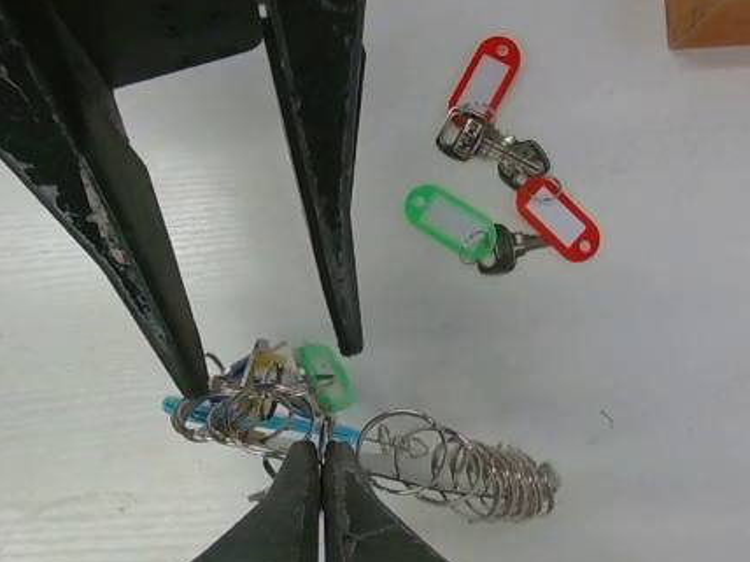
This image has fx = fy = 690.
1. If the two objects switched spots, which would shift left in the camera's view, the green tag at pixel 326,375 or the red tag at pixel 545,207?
the red tag
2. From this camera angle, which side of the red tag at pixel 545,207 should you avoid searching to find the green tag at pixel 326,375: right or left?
right
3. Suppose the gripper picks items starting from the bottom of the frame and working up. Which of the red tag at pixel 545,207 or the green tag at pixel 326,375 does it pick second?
the red tag
